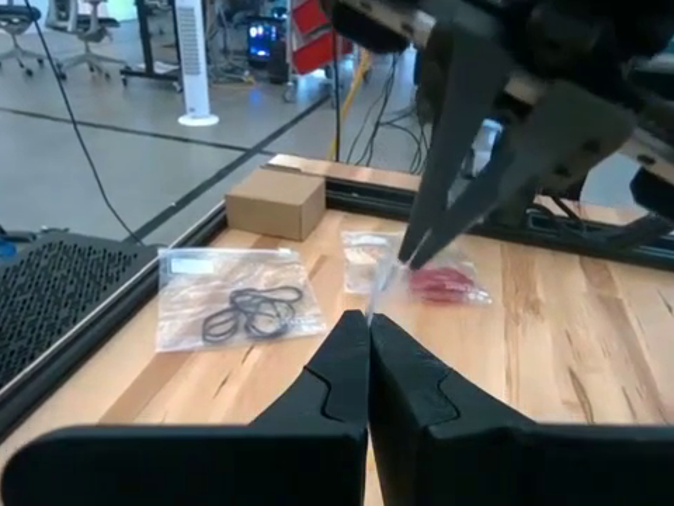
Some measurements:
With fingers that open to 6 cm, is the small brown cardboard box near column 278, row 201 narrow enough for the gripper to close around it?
No.
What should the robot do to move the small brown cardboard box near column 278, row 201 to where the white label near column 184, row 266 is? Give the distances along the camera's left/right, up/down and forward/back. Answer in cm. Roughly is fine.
left 10, down 8, back 7
